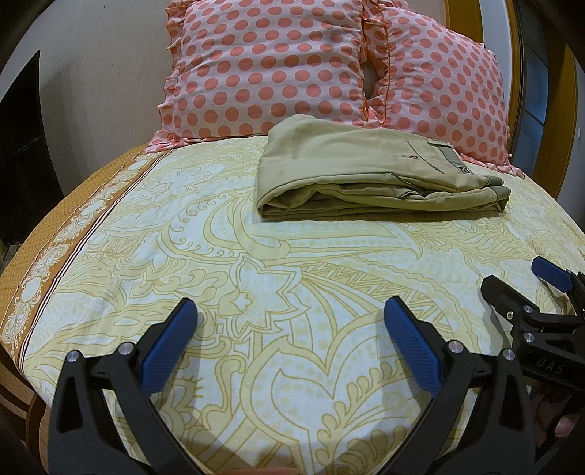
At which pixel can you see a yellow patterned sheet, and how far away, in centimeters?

256,274, 13.8 centimetres

